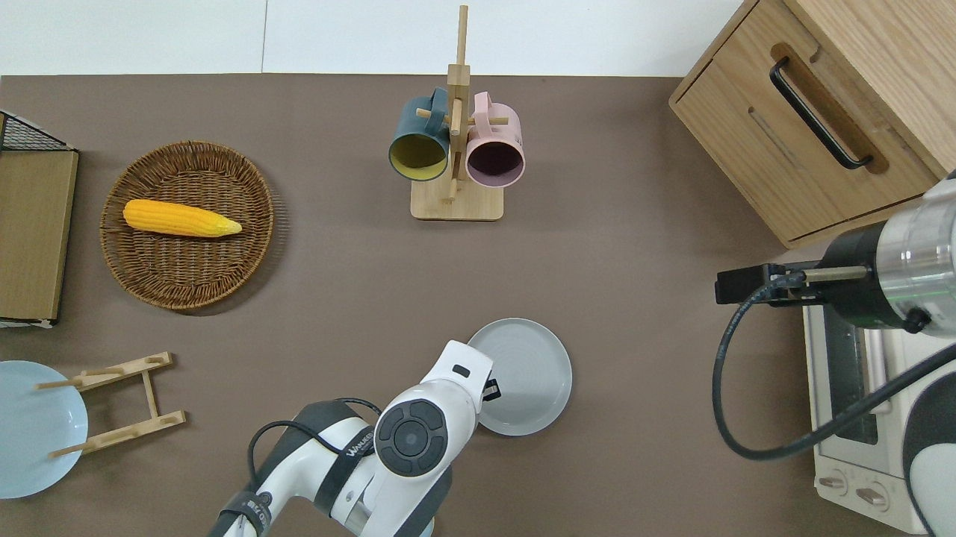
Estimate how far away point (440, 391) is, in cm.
53.3
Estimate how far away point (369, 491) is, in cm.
50.4
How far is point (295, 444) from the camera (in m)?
0.523
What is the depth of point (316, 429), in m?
0.535
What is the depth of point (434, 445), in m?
0.482
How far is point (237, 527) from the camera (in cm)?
44.8
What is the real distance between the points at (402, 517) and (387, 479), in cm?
5.2
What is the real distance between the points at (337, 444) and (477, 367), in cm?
18.6
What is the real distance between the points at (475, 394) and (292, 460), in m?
0.214
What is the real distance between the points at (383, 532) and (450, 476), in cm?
8.5
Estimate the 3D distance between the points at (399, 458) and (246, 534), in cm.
14.2
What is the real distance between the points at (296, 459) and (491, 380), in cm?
30.6
